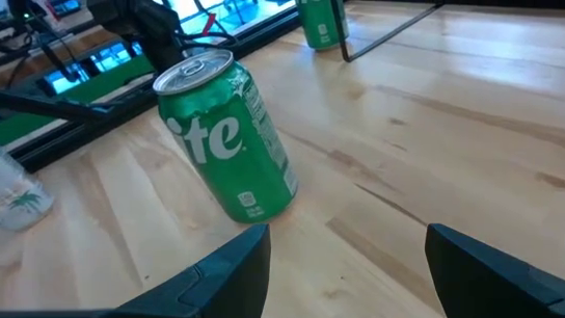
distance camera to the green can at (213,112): 20.3 centimeters.
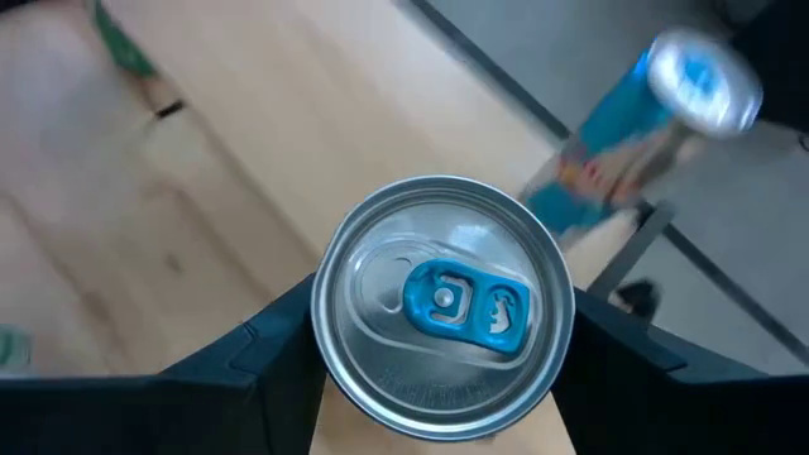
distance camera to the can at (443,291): 8.1 centimeters.
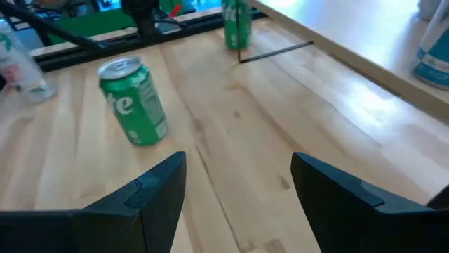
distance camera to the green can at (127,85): 27.2 centimeters.
